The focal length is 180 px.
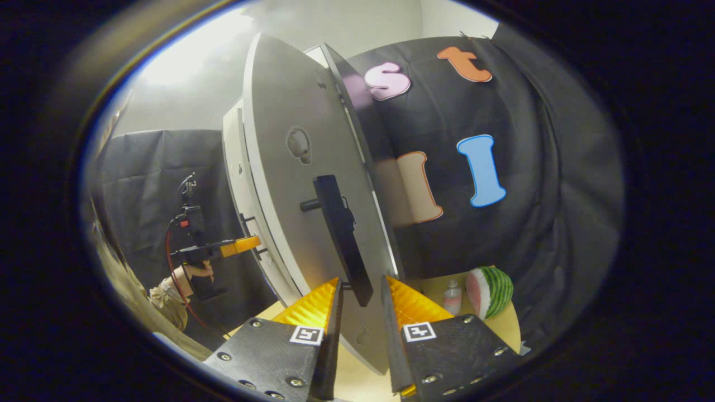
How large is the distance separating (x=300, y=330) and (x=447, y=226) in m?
0.61

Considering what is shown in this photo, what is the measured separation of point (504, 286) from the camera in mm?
366

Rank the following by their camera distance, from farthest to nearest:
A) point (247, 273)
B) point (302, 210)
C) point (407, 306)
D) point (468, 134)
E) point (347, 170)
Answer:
1. point (247, 273)
2. point (468, 134)
3. point (347, 170)
4. point (302, 210)
5. point (407, 306)

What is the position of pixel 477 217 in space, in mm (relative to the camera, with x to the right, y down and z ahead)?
(396, 52, 531)

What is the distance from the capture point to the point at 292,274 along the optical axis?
132 millimetres

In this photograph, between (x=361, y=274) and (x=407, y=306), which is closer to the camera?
(x=407, y=306)

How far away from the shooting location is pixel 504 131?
0.41 meters

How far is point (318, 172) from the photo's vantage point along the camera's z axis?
0.614ft

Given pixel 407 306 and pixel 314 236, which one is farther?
pixel 314 236

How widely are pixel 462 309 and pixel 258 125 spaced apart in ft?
2.41

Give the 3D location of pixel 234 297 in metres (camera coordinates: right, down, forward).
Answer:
(-0.600, 0.493, 0.571)

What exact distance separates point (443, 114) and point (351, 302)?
619 millimetres

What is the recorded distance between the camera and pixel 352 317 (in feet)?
0.53

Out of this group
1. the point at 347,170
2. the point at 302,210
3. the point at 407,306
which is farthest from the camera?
the point at 347,170

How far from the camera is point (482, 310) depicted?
362mm

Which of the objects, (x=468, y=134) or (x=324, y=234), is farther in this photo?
(x=468, y=134)

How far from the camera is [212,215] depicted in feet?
2.12

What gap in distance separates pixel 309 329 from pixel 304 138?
190mm

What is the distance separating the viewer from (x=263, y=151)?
0.12 meters

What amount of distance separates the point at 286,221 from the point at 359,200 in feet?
0.50

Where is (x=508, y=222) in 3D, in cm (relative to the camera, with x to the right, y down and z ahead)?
(52.5, 7.4, 49.0)

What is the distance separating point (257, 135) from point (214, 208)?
2.771 ft

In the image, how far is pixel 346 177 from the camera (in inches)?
9.82
